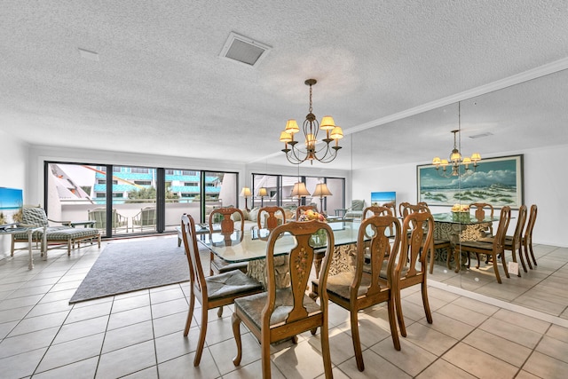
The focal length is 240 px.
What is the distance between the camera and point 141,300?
2.67m

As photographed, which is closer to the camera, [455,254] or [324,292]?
[324,292]

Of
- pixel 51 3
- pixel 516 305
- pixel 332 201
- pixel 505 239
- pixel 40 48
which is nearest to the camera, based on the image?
pixel 51 3

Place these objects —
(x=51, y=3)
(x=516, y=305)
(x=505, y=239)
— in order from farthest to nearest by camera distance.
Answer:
1. (x=505, y=239)
2. (x=516, y=305)
3. (x=51, y=3)

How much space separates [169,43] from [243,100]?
1.23m

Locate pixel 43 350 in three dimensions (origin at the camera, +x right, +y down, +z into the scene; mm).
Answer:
(-1806, 1204, 1813)

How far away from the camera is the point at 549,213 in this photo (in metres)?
2.55

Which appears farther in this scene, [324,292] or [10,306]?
[10,306]

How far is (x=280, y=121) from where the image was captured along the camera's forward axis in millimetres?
3844

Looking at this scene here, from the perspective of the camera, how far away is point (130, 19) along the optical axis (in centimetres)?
160

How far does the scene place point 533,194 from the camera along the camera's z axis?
8.82 feet

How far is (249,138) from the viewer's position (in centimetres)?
501

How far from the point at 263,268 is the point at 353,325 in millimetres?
822

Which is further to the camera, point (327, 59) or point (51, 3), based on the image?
point (327, 59)

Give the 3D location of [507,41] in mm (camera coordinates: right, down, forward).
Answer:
(1680, -1116, 1821)

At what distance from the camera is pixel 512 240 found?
2807 millimetres

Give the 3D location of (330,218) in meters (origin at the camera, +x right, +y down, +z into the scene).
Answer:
(0.97, 0.61, 5.06)

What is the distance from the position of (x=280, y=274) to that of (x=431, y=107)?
283 cm

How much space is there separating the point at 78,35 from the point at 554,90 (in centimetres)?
429

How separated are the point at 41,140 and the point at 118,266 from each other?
3.56 metres

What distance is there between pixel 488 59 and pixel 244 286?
9.15 ft

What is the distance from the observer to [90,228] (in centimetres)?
521

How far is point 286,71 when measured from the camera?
89.9 inches
